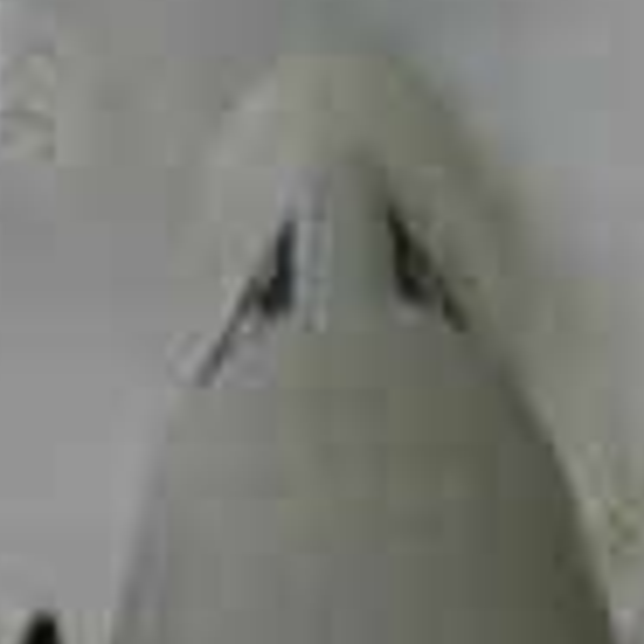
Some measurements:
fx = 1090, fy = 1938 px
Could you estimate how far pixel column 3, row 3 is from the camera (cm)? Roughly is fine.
About 14 cm.

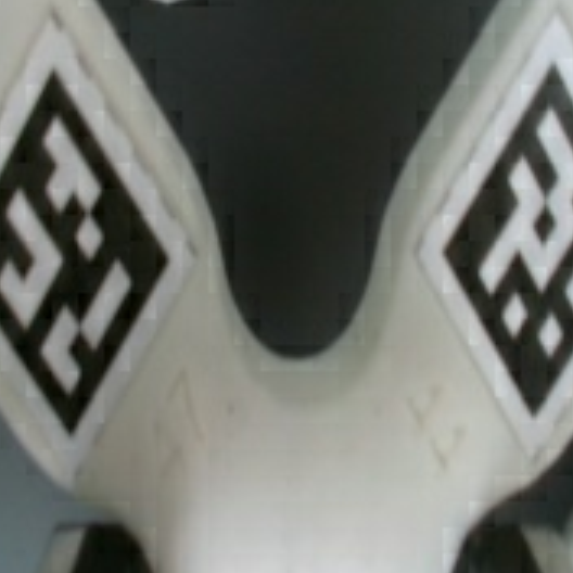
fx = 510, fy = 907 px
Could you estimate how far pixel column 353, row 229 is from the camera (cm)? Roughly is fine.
About 14 cm.

